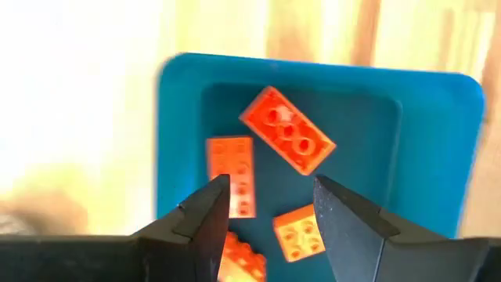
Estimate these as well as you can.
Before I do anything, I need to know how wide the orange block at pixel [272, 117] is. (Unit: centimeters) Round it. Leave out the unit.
3

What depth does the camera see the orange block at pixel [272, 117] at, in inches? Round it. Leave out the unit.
7

